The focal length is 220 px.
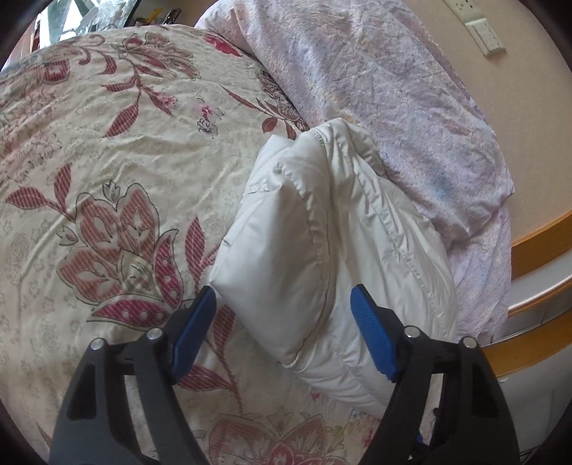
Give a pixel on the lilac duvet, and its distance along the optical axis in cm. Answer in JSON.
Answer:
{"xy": [393, 107], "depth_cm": 26.0}

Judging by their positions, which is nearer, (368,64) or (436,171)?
(368,64)

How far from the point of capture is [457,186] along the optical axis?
0.280 m

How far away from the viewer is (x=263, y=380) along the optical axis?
0.119 m

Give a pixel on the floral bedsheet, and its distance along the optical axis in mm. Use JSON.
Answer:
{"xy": [107, 143], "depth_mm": 94}

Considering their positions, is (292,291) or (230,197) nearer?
(292,291)

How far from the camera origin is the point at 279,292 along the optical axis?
105 mm

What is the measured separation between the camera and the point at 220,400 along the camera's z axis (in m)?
0.095

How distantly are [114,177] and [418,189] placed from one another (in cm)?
35.5

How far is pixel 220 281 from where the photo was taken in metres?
0.101

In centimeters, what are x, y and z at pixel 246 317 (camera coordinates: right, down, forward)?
(-2.0, 4.3, 10.6)

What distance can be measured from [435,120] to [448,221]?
0.171 meters

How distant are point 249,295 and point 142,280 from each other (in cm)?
5.7

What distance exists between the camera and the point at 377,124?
271mm

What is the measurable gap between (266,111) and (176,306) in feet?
0.748

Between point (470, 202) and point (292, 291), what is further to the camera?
point (470, 202)

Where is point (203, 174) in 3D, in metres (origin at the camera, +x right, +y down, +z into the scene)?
(-0.057, -0.041, 0.143)

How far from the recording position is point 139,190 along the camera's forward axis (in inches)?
4.13

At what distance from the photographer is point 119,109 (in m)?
0.102
